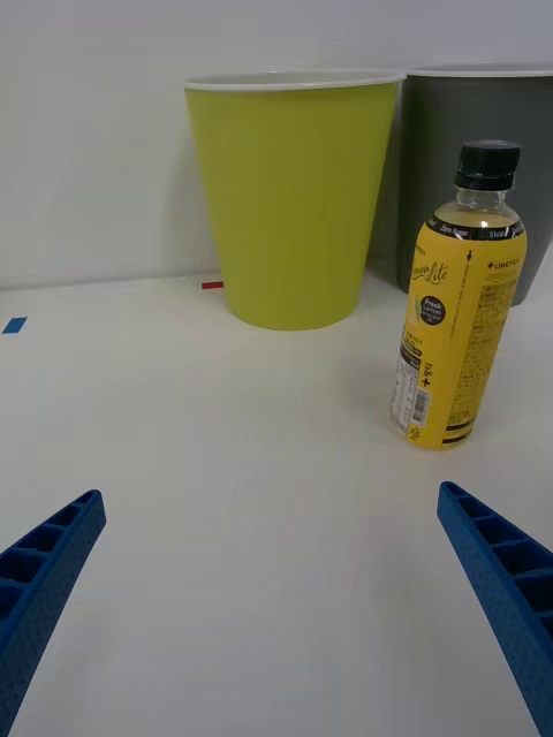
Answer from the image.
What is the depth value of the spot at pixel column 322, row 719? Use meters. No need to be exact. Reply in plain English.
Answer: In this image, the depth of the spot at pixel column 322, row 719 is roughly 0.20 meters.
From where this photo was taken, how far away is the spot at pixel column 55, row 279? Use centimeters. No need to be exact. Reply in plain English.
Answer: Relative to the camera, the spot at pixel column 55, row 279 sits at a depth of 59 centimeters.
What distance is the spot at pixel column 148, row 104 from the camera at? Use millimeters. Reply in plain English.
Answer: The depth of the spot at pixel column 148, row 104 is 493 millimeters.
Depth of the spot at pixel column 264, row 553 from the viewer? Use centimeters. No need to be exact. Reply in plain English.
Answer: In camera coordinates, the spot at pixel column 264, row 553 has a depth of 27 centimeters.
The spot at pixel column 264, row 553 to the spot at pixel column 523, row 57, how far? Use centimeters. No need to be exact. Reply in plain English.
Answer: The real-world distance between the spot at pixel column 264, row 553 and the spot at pixel column 523, row 57 is approximately 61 centimeters.
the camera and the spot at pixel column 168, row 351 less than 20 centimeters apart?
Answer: no
